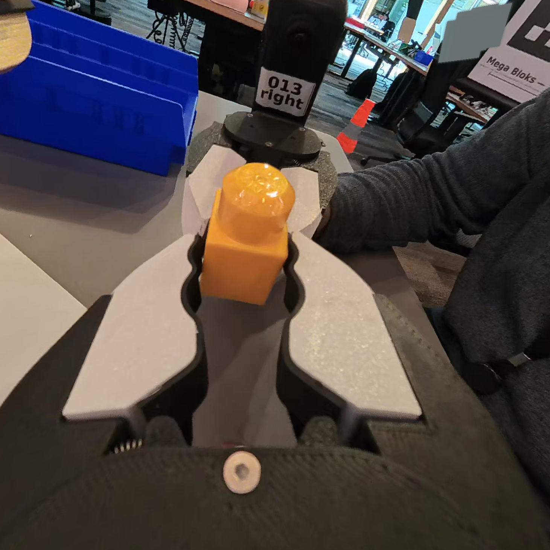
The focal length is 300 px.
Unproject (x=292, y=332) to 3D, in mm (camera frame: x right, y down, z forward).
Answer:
(4, 15, 81)

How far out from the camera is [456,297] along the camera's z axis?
0.43 metres

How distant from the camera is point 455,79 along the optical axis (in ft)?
2.23

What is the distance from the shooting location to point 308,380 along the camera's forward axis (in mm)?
70

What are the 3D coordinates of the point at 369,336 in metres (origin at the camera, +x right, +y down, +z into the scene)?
(0.023, 0.015, 0.082)

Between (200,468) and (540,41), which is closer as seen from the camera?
(200,468)

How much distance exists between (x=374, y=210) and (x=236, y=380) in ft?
0.92

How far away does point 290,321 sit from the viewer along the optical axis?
0.08m

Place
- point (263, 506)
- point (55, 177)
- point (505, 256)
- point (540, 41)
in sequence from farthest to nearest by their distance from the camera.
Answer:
1. point (540, 41)
2. point (505, 256)
3. point (55, 177)
4. point (263, 506)

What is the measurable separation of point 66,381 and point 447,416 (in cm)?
8.0

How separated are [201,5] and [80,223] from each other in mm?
1571

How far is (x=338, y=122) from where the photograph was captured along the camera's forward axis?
362.4 cm

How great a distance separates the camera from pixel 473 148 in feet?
1.33

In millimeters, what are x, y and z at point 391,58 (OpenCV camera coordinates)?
(1632, -3141, 4430)

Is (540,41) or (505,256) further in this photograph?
(540,41)

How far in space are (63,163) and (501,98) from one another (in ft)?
2.65

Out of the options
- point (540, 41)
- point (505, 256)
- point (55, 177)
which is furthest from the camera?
point (540, 41)

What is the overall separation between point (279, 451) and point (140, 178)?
393mm

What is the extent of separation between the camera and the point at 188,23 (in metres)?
3.04

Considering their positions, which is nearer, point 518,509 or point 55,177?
point 518,509

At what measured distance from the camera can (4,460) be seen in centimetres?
5.0

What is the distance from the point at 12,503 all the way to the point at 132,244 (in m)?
0.28

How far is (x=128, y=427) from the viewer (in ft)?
0.20
